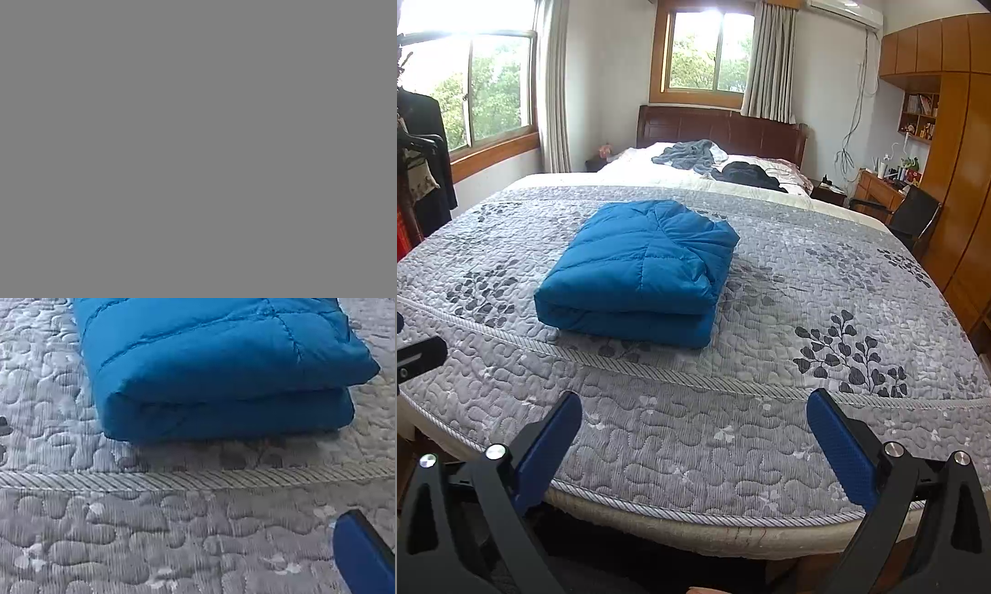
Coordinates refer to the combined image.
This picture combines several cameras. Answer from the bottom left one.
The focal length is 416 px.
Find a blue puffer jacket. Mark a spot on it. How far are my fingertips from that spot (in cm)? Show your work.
Where the fingertips would meet: pixel (170, 506), depth ~ 13.1 cm
Blue puffer jacket: pixel (208, 330), depth ~ 28.8 cm
Ahead = object depth - fingertip depth = 28.8 - 13.1 = 15.7 cm
Right of the fingertips ~ 2.6 cm
Down from the fingertips ~ -8.3 cm
Straight-line distance = sqrt(ahead**2 + right**2 + down**2) = sqrt(15.7**2 + 2.6**2 + (-8.3)**2) = 17.9 cm
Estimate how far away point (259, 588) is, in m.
0.237
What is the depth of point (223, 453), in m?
0.313
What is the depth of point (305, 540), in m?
0.267
